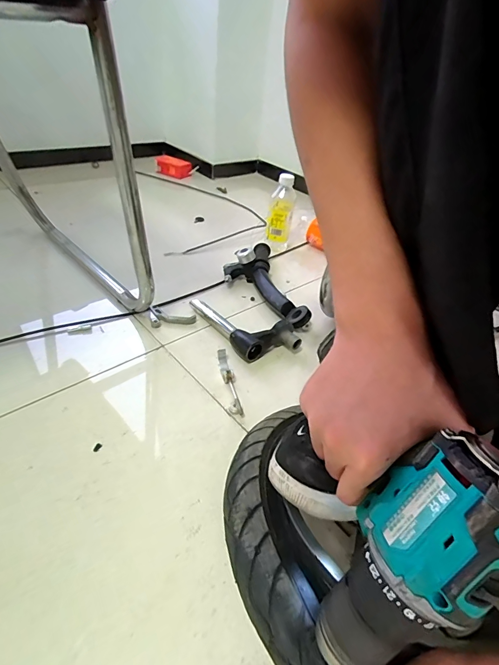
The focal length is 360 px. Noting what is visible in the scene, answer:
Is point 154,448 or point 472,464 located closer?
point 472,464

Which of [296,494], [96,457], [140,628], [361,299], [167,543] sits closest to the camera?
[361,299]

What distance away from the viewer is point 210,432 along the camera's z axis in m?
0.447

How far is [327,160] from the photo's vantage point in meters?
0.244

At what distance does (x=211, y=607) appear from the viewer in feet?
1.031

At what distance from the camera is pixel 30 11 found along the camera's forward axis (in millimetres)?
342

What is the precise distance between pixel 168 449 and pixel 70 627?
0.174 metres

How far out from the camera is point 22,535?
0.346 meters

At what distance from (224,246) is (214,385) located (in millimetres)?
459

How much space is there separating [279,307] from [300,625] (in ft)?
1.530

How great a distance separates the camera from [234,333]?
1.847ft

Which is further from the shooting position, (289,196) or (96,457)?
(289,196)

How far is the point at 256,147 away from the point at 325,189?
3.908 feet

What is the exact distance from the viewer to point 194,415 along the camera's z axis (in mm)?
466

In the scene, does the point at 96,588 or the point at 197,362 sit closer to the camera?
the point at 96,588

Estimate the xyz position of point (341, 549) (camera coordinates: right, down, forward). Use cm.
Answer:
(9.1, 21.5, 35.6)

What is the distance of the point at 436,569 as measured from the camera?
0.168 metres

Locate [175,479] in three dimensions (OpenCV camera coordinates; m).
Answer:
(-0.083, 0.164, 0.400)

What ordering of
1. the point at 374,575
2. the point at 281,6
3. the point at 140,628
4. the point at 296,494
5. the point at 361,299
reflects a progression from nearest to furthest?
the point at 374,575
the point at 361,299
the point at 296,494
the point at 140,628
the point at 281,6

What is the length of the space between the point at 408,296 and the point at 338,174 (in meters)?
0.094

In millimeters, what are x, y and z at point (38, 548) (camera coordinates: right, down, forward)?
(-198, 203, 337)

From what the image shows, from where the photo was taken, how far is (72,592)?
0.312 metres

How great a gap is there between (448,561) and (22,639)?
12.91 inches
